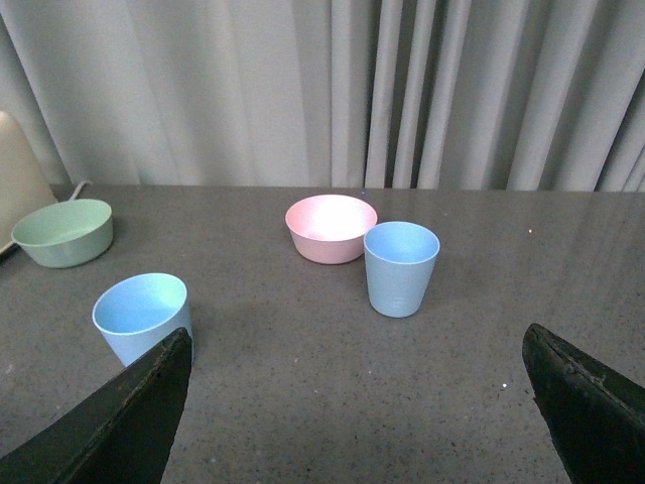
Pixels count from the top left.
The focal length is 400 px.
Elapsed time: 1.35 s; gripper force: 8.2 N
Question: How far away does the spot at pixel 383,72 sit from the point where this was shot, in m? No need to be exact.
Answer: 0.59 meters.

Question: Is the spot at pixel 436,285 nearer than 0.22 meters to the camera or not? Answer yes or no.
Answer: No.

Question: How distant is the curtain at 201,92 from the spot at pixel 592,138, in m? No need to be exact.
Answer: 0.63 meters.

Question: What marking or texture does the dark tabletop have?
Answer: Small, light speckles.

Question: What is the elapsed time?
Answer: The elapsed time is 1.35 s.

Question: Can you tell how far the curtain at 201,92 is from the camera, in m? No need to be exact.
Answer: 0.65 meters.

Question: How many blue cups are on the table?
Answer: There are two blue cups on the table.

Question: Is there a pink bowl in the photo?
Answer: Yes, there is.

